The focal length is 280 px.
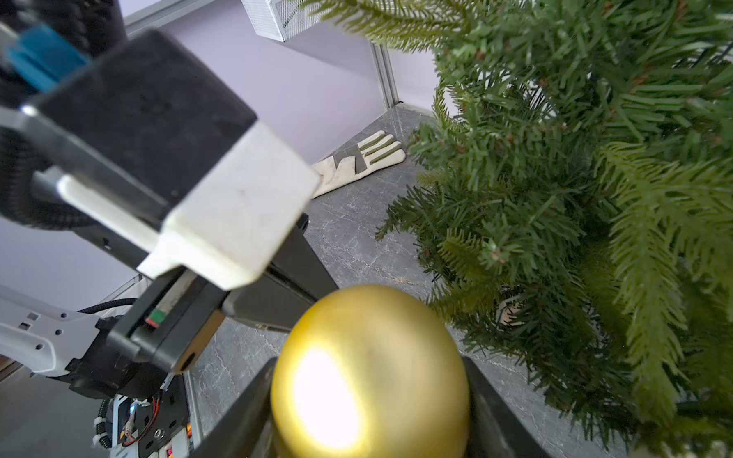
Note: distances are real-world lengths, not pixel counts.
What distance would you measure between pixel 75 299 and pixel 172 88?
2.654 feet

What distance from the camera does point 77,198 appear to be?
0.211ft

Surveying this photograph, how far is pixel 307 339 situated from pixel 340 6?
114 mm

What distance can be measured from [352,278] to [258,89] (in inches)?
17.91

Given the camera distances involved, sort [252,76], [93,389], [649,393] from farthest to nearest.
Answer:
[252,76], [93,389], [649,393]

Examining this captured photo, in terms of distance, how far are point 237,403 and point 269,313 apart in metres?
0.04

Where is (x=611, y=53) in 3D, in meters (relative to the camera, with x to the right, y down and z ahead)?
(0.102, -0.068, 0.112)

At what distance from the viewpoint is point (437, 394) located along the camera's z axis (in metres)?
0.07

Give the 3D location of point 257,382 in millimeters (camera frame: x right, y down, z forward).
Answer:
(-31, 40, 79)

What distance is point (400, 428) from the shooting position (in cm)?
6.3

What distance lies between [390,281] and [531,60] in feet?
1.24

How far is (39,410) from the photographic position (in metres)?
0.51

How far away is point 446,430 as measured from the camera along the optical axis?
0.215 feet

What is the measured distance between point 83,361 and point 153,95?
46.6 centimetres

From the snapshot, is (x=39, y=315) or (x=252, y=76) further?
(x=252, y=76)

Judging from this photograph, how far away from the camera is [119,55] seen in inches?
2.01

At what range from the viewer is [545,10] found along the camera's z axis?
10.3cm

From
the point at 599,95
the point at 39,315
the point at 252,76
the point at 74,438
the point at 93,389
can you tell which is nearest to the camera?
the point at 599,95

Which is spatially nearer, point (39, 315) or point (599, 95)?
point (599, 95)

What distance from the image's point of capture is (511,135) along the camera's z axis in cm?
13.3

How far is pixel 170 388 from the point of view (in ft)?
1.46

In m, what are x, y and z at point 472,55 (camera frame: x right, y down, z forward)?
(0.036, -0.054, 0.090)
